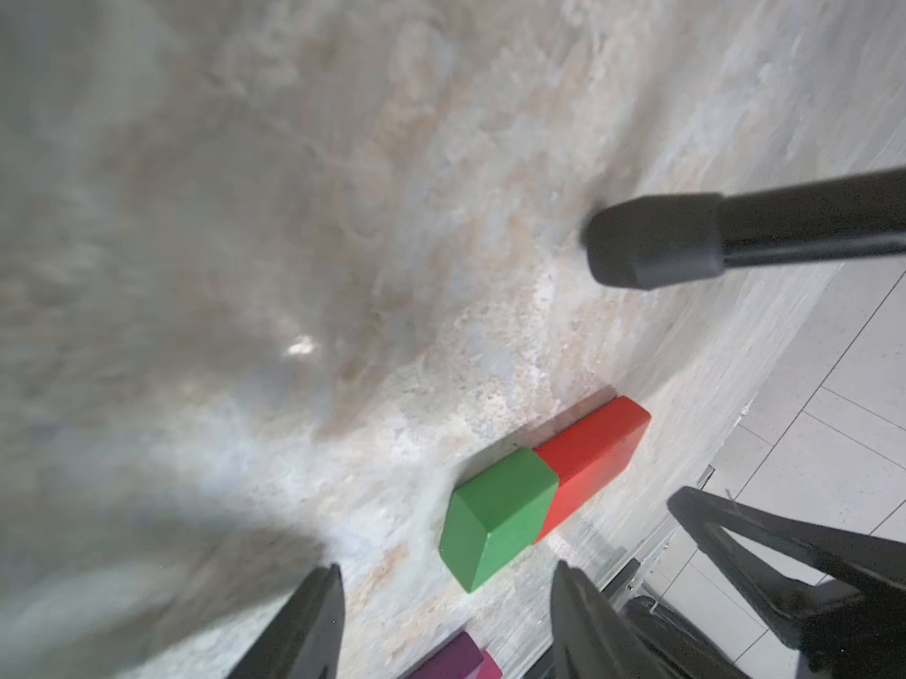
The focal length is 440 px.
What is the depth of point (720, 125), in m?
0.11
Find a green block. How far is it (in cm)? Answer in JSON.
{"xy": [495, 518], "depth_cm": 11.2}
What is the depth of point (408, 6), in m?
0.05
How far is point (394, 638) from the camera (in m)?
0.15
